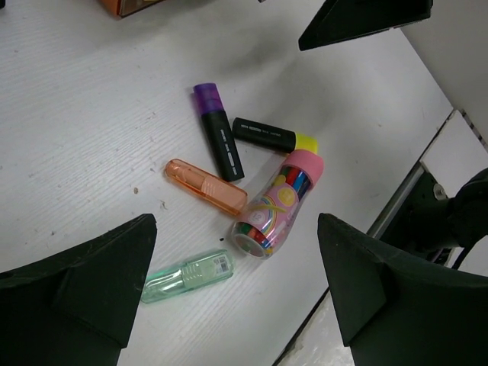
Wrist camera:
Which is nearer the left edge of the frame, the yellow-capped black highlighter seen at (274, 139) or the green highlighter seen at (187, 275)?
The green highlighter.
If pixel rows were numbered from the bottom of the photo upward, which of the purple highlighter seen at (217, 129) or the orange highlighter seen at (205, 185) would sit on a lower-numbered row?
The orange highlighter.
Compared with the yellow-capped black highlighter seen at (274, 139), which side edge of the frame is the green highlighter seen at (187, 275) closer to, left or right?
Left.
